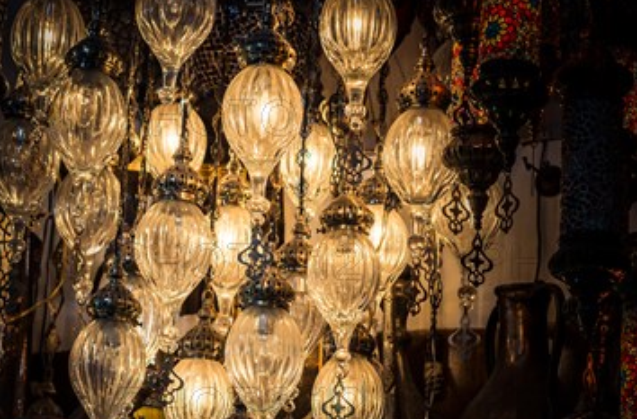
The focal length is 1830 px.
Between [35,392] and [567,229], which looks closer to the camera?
[567,229]

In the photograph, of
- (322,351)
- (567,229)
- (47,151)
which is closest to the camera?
(567,229)

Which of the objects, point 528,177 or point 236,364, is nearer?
point 236,364

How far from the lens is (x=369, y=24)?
14.8ft

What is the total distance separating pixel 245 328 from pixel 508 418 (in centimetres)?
80

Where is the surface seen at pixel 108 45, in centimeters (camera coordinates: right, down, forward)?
(-52, -40, 451)

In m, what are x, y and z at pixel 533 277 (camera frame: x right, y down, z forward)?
(0.67, 0.21, 5.72)

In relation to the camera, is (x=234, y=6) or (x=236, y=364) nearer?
(x=236, y=364)

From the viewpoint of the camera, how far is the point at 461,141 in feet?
14.6

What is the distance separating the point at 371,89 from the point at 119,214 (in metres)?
1.66

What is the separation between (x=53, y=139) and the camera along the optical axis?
4508 millimetres

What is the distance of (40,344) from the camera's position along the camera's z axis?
6185 mm

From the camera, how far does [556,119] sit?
5.81m

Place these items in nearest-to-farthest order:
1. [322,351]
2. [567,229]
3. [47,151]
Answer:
[567,229]
[47,151]
[322,351]

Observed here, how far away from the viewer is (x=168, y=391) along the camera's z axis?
181 inches

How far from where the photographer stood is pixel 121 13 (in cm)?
523

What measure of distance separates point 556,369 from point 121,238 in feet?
3.87

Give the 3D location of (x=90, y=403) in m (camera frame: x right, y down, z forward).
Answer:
(-0.54, 0.46, 4.32)

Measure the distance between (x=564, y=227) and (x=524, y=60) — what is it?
374 mm

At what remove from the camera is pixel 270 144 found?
445 cm

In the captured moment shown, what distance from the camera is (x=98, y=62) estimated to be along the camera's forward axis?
4.47 meters

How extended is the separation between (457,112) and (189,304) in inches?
71.6

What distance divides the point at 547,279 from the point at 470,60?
1.43 meters
